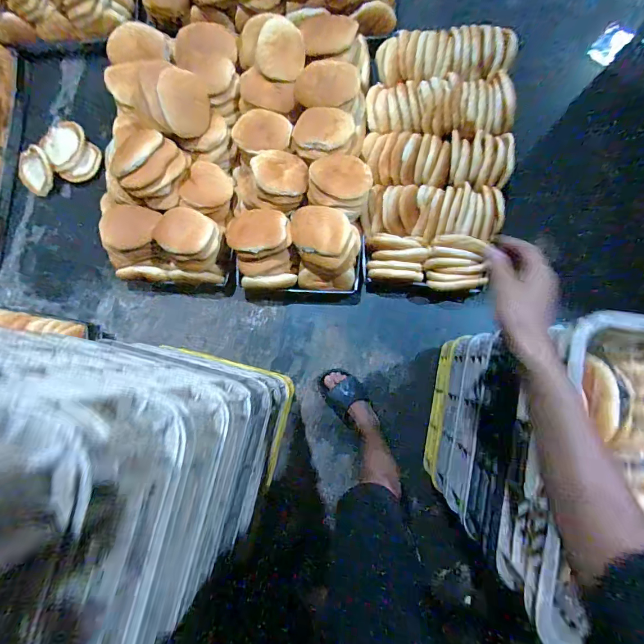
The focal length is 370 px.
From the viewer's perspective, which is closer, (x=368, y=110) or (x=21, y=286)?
(x=368, y=110)

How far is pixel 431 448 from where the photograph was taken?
99.9 centimetres

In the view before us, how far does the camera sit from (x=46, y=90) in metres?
1.269

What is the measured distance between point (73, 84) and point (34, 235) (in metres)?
0.554

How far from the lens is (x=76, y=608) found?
240 millimetres

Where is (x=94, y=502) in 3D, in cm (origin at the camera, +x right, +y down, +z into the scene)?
(-14.3, 11.3, 23.0)

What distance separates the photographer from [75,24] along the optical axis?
47.11 inches

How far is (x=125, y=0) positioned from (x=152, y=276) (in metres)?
0.934

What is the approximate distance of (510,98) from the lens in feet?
3.500

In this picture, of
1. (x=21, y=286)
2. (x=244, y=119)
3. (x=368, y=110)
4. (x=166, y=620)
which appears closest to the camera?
(x=166, y=620)

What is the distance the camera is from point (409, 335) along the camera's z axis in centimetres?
112.3

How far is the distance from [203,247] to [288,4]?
0.805 metres

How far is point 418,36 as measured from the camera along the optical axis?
3.674 ft

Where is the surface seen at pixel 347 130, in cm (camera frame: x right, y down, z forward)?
(6.6, -50.7, 97.5)

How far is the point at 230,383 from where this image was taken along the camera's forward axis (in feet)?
2.018

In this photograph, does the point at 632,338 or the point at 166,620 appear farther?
the point at 632,338

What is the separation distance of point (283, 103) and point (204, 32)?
294 mm

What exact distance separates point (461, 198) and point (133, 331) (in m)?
1.092

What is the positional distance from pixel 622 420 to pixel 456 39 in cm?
115.9

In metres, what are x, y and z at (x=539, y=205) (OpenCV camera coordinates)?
(0.592, -0.316, 1.002)

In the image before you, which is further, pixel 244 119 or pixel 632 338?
pixel 244 119

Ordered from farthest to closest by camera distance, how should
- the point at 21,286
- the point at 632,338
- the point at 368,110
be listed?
the point at 21,286 > the point at 368,110 > the point at 632,338

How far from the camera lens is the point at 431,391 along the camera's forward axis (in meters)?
1.096
